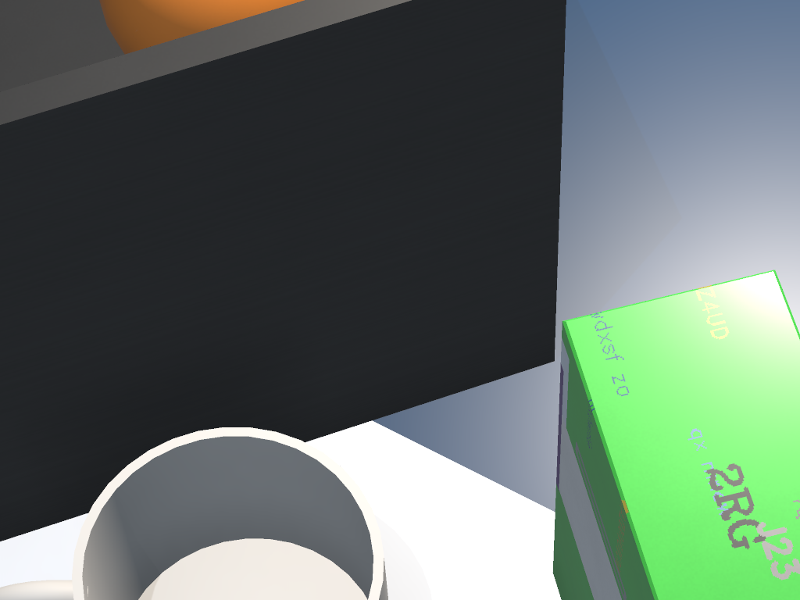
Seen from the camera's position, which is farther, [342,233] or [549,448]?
[549,448]

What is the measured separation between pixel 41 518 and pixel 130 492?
0.074m

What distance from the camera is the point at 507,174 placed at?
0.741m

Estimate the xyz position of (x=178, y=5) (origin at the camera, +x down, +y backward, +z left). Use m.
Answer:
(-0.092, -0.799, 0.069)

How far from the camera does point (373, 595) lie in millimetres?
729

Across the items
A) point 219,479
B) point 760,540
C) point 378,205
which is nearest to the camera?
point 760,540

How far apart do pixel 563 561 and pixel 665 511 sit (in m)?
0.141

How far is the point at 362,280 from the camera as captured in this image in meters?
0.764

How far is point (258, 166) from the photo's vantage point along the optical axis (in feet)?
2.279

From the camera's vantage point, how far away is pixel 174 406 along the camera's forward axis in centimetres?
79.0

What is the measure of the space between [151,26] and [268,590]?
181 millimetres

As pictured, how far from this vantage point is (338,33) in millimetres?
656

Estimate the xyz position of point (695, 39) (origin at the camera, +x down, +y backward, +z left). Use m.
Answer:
(-0.093, -0.914, -0.105)

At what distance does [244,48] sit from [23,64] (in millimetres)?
283

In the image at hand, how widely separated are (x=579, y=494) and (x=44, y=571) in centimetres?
19.6

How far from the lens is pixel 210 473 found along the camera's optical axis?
77.5cm

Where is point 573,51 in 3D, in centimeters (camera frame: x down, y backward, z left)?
(-8.9, -91.3, -6.2)

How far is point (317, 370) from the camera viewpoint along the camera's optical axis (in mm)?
801

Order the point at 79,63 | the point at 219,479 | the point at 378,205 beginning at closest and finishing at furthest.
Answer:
1. the point at 378,205
2. the point at 219,479
3. the point at 79,63

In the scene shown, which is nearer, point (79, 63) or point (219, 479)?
point (219, 479)

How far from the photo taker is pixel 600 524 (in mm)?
690

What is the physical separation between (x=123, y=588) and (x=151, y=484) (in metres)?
0.045
